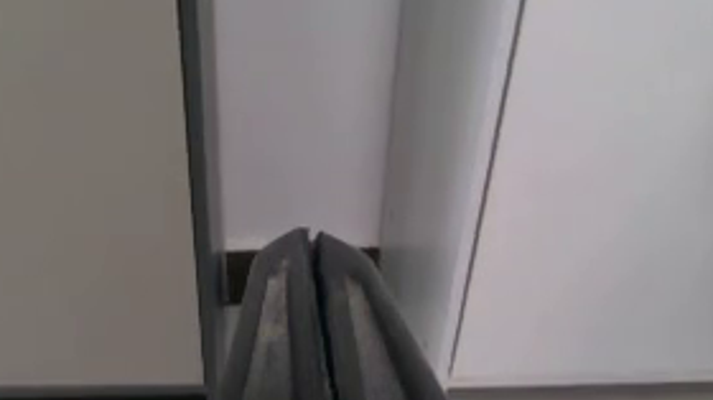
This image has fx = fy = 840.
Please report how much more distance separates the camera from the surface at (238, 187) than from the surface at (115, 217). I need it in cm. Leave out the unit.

30.4

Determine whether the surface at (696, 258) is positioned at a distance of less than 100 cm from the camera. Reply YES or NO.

YES.

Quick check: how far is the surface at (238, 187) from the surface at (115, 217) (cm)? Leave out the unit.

30.6

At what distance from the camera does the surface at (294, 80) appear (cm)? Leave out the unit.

74.8

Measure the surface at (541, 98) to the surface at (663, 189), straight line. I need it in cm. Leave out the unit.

11.0

